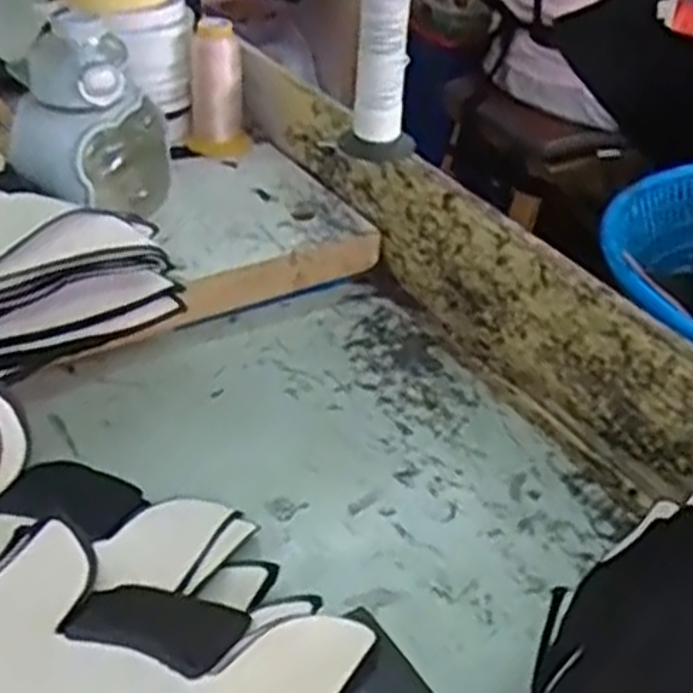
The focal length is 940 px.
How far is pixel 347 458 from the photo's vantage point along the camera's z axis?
0.625 meters

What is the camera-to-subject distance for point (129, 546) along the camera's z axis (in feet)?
1.708

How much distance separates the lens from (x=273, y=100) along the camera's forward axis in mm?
901

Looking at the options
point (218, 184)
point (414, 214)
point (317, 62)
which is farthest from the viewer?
point (317, 62)

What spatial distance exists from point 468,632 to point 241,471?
0.578ft

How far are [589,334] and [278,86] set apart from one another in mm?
419

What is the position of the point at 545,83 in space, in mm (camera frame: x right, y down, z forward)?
(380, -503, 1814)

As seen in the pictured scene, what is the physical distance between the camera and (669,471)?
0.588 meters

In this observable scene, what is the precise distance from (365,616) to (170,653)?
0.100 m

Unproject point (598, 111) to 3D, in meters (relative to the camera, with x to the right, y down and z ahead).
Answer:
(0.466, -0.434, 1.759)

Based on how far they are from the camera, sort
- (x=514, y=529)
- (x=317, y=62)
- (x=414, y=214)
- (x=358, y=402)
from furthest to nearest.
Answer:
(x=317, y=62) → (x=414, y=214) → (x=358, y=402) → (x=514, y=529)

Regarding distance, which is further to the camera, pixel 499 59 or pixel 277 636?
pixel 499 59

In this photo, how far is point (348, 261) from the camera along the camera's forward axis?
0.797 metres

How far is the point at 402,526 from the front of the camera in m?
0.583

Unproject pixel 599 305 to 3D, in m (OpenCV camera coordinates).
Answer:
(0.160, -0.026, 0.598)

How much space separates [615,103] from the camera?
5.698ft

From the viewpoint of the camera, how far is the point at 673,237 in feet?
4.697

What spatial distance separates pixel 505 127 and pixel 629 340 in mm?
1392

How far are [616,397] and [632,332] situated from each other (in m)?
0.052

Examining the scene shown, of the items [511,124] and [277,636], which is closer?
[277,636]

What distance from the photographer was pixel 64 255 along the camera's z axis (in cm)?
61.2

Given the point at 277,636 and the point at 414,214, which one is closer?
the point at 277,636
